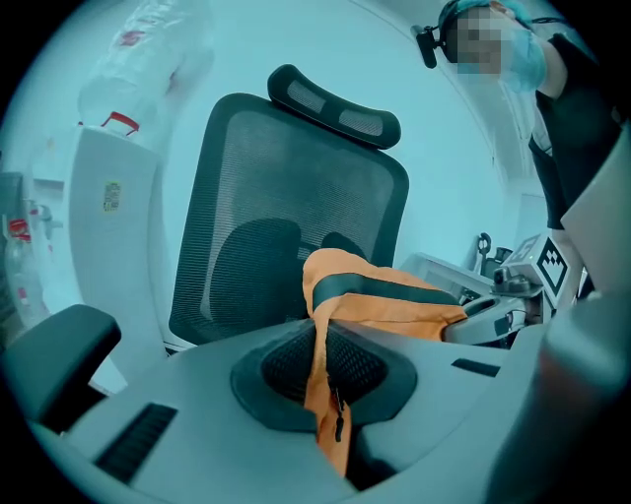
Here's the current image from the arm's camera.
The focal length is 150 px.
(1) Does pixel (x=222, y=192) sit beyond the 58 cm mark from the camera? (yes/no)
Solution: No
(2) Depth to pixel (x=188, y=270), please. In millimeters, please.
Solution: Depth: 196 mm.
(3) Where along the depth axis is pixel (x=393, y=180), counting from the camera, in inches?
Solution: Depth: 15.3 in.
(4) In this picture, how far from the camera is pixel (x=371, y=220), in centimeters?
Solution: 36.2 cm from the camera.
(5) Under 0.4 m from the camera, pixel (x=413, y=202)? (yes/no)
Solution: No
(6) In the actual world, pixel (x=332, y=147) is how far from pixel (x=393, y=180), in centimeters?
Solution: 20.7 cm
